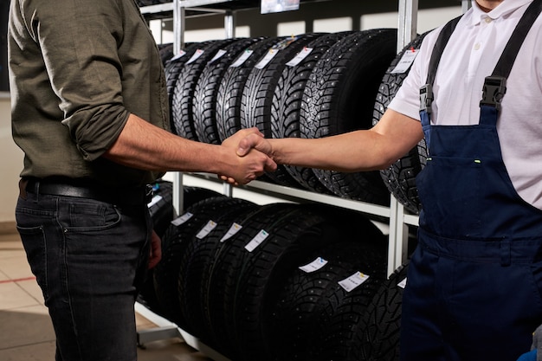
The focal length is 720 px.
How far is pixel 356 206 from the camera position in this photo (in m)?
3.07

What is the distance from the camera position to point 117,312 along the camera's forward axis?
206 centimetres

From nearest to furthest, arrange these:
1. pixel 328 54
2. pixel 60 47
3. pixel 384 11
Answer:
1. pixel 60 47
2. pixel 328 54
3. pixel 384 11

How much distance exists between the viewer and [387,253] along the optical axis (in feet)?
10.7

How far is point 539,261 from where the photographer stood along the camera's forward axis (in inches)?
66.3

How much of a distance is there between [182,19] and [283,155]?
2.00 m

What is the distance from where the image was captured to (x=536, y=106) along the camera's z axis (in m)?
1.71

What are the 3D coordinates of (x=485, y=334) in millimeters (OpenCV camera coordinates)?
(519, 374, 1742)

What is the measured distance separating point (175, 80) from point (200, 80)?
0.27 metres

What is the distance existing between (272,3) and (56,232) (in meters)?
1.76

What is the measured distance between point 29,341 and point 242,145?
235 centimetres

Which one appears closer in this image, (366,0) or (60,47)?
(60,47)

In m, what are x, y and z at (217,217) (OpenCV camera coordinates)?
(-0.28, 0.19, 3.72)

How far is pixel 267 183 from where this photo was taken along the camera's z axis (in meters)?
3.78

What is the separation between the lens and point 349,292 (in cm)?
294

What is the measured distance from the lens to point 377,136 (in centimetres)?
219

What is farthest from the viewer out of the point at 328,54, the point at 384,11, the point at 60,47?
the point at 384,11

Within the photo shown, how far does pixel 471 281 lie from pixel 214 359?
7.40 ft

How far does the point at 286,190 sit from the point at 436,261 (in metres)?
1.78

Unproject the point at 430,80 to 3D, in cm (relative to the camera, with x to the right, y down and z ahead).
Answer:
(43, -27, 193)

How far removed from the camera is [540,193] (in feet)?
5.58

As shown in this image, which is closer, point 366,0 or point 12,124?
point 12,124

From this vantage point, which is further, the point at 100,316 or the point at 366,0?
the point at 366,0
